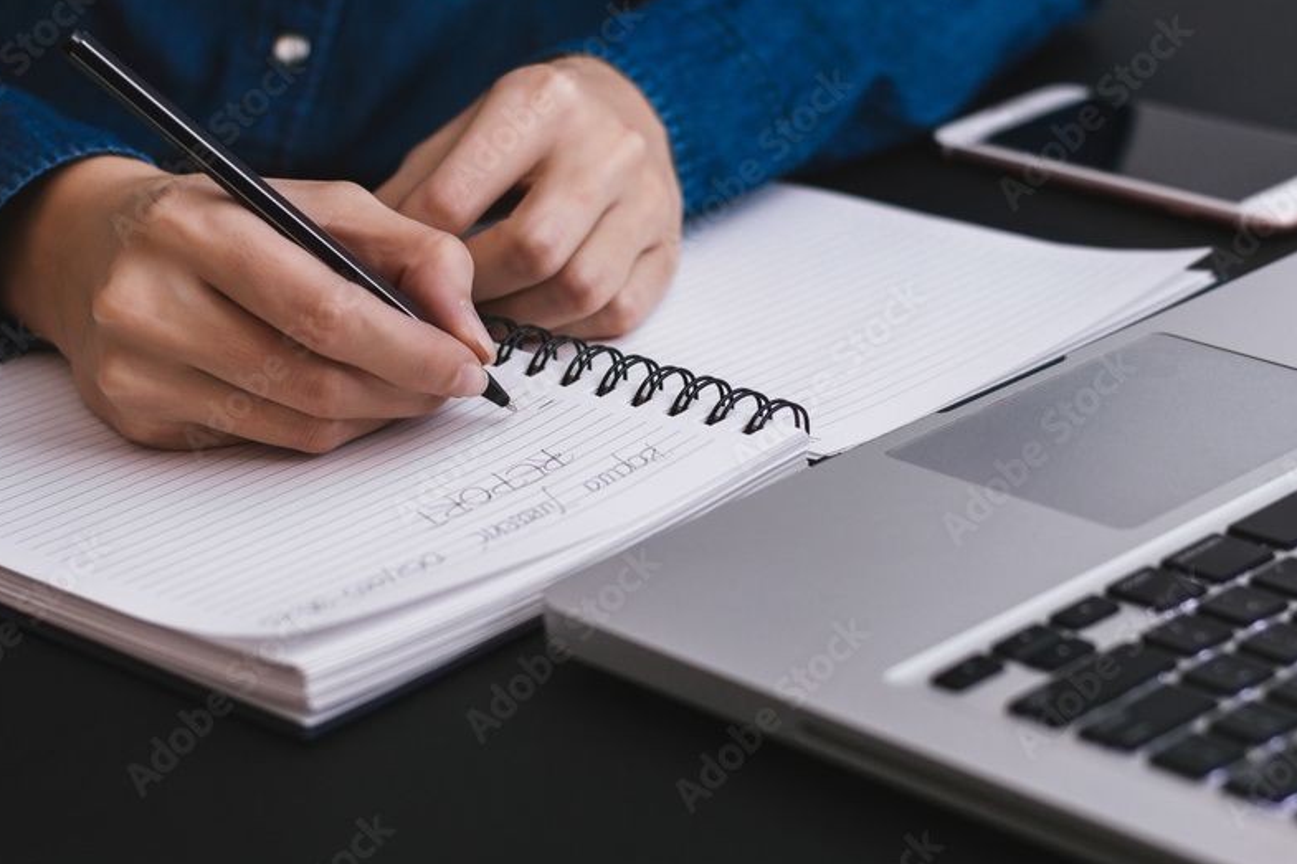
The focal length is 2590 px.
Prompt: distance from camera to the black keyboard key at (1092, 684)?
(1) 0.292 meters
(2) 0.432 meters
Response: 2

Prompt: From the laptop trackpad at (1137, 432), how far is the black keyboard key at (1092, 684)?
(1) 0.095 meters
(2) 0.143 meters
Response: 1

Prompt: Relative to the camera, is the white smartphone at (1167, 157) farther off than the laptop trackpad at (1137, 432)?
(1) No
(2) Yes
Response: 2

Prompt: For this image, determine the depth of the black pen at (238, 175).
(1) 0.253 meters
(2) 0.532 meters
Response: 2

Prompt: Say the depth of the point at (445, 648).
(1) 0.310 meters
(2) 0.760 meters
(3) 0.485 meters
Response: 3

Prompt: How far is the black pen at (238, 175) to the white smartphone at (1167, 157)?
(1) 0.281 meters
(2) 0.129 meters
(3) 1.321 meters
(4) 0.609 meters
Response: 1

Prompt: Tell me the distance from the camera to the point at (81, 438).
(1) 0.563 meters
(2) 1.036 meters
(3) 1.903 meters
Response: 1

